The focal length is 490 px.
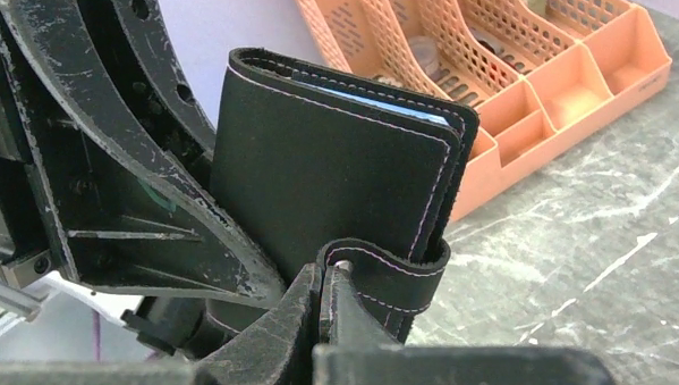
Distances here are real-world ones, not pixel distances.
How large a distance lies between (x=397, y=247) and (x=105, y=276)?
0.366ft

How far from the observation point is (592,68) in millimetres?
587

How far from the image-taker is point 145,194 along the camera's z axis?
170mm

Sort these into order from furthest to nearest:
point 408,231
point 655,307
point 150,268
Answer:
1. point 655,307
2. point 150,268
3. point 408,231

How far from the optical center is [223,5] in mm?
686

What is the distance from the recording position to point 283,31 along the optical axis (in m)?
0.75

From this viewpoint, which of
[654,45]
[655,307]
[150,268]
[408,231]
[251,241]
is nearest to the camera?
[408,231]

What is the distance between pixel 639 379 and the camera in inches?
17.38

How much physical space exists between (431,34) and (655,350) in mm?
510

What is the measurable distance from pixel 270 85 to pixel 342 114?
0.02m

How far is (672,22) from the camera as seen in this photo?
666mm

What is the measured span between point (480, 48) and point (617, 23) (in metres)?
0.16

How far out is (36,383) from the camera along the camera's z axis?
0.03m

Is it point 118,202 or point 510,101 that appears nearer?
point 118,202

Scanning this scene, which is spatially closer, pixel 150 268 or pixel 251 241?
pixel 251 241

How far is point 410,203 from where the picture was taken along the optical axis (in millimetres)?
138

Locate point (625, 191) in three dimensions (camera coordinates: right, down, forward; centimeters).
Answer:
(32.5, -0.1, 55.2)

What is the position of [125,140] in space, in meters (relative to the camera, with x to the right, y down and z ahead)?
(-0.068, -0.016, 0.156)

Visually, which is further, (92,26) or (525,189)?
(525,189)

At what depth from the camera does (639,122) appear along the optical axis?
0.60 meters

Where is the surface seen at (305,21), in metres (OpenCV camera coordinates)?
(-0.051, -0.257, 0.755)

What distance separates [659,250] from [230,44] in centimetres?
60.4

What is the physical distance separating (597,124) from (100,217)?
0.59 metres
